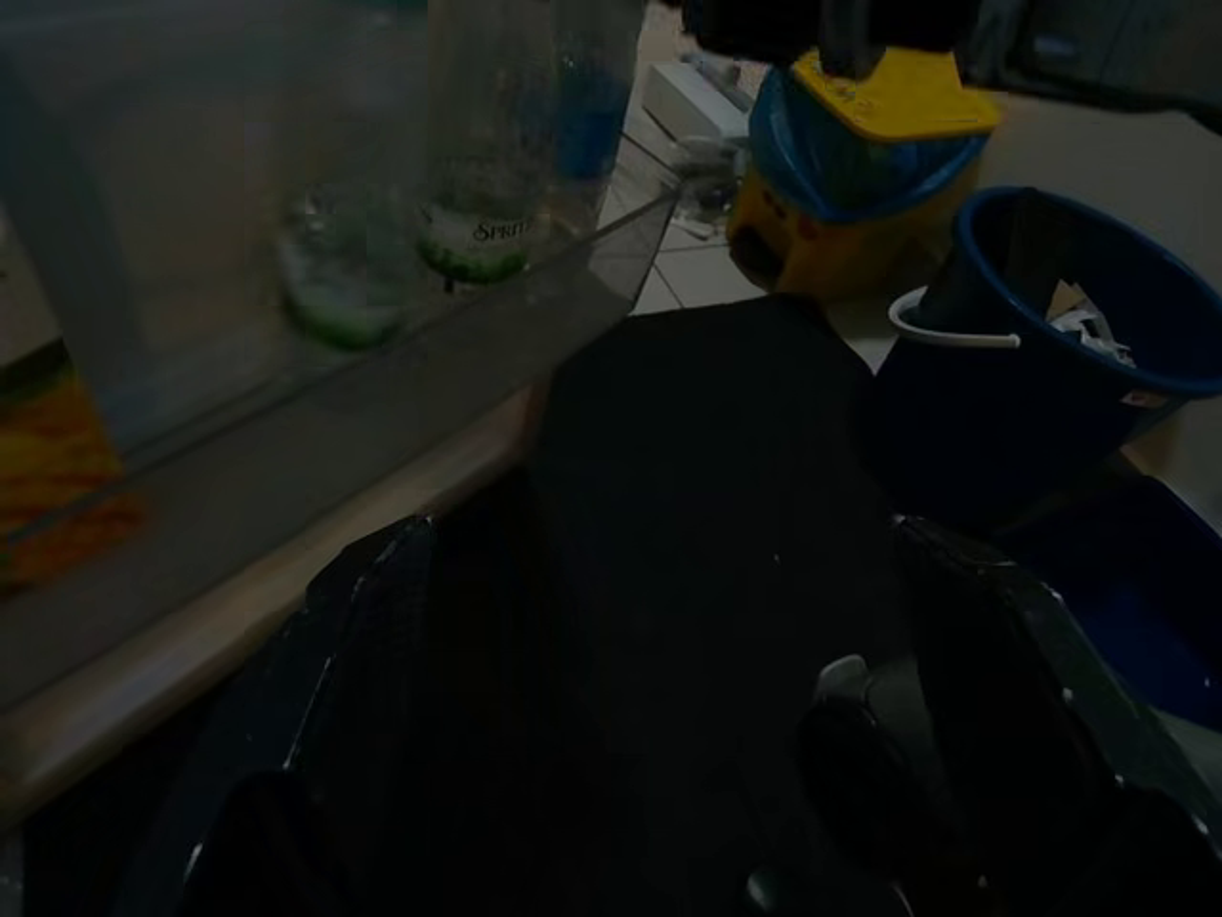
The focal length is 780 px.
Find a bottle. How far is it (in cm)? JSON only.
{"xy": [489, 46], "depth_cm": 28.2}
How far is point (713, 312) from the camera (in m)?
0.975
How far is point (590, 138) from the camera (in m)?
0.342
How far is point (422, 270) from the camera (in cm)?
34.9
